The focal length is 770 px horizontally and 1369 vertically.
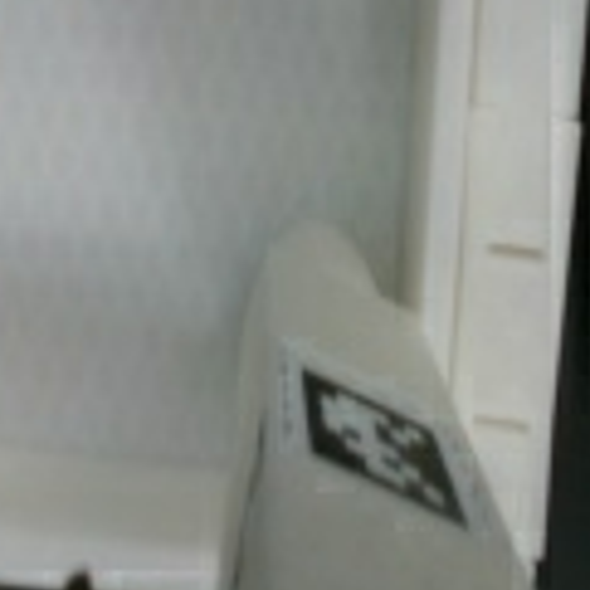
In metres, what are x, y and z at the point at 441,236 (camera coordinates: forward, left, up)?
(0.152, -0.029, 0.007)

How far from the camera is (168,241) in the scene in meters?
0.17

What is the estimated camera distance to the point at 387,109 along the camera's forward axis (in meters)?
0.17

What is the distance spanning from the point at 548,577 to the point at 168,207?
106 millimetres

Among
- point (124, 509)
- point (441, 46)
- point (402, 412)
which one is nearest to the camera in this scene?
point (402, 412)

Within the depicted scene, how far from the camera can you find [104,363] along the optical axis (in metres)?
0.18

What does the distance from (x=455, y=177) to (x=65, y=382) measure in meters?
0.09

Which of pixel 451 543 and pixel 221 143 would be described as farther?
pixel 221 143

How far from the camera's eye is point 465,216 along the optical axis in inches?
6.04

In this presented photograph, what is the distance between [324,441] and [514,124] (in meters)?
0.08

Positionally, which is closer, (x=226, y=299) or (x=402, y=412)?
(x=402, y=412)

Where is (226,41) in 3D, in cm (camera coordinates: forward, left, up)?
(17.0, 1.5, 3.2)

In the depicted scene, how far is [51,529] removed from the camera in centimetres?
15.9

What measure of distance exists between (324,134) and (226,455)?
0.05m

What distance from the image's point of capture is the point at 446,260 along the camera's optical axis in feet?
0.50

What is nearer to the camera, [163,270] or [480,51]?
[480,51]

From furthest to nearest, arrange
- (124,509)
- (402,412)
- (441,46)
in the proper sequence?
(124,509) > (441,46) > (402,412)

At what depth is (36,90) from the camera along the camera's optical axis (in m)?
0.17

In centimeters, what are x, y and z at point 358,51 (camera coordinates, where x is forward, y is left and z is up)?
(17.1, -1.4, 3.1)

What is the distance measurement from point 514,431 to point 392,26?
5.6 cm

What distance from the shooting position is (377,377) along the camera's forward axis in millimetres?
105

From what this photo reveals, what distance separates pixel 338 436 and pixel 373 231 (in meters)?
0.09

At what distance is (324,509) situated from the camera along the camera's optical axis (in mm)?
76
